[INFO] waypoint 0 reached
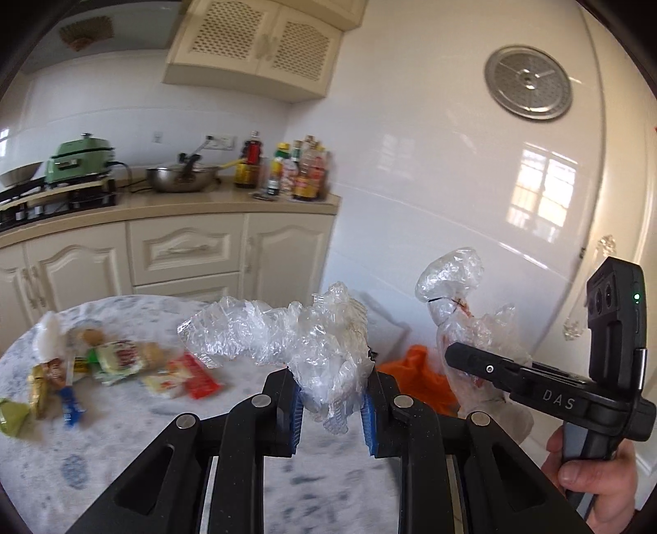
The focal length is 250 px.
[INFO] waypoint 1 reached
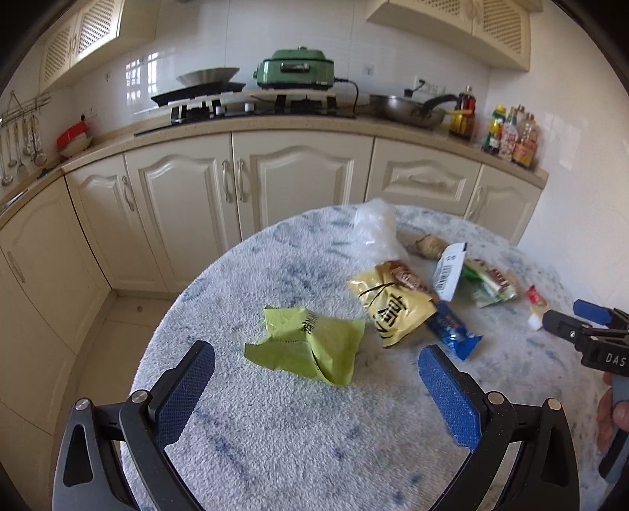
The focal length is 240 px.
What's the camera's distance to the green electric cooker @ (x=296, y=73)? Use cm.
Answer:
It's roughly 56.0 cm from the lens.
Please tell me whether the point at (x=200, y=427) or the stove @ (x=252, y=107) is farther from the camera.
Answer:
That would be the stove @ (x=252, y=107).
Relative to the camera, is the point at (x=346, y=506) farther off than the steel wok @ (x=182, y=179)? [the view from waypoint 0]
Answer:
Nope
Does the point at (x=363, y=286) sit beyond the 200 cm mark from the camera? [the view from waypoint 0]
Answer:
Nope
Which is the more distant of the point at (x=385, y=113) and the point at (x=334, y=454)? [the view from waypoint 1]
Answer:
The more distant is the point at (x=385, y=113).
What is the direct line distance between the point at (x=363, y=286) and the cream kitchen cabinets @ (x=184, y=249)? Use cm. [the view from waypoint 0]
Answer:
It's about 69.7 cm.
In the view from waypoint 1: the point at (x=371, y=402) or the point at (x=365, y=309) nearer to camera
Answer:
Pretty sure it's the point at (x=371, y=402).
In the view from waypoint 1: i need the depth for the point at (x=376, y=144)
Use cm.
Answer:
Roughly 63.8 cm from the viewpoint.
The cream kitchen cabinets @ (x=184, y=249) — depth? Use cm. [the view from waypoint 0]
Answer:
About 76.6 cm from the camera.
